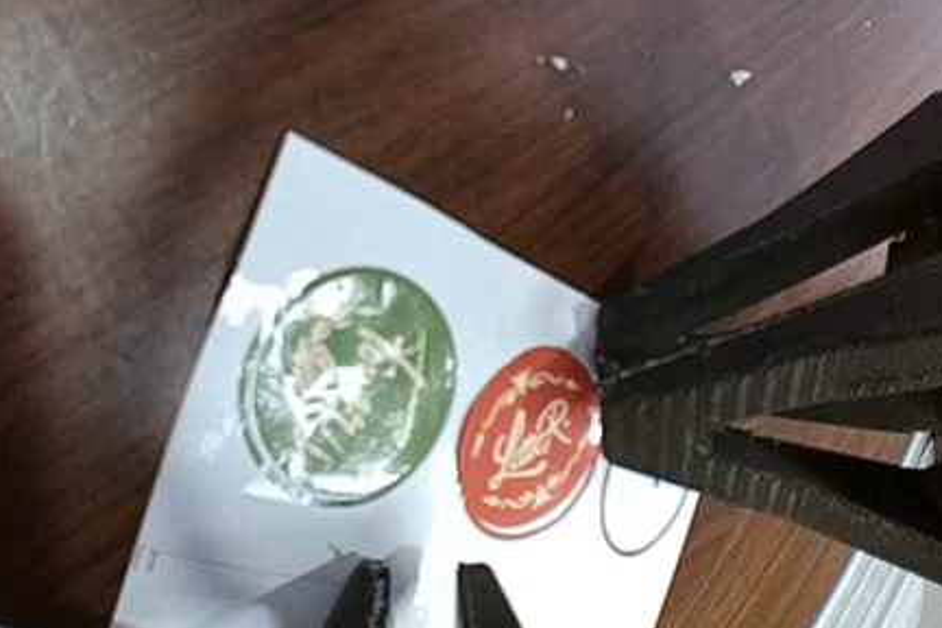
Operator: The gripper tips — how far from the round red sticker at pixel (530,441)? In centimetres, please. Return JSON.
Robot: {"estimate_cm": 3.1}
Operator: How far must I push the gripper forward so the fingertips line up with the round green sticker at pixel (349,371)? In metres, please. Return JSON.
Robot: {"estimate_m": 0.014}
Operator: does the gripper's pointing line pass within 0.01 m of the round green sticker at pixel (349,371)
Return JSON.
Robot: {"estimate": false}
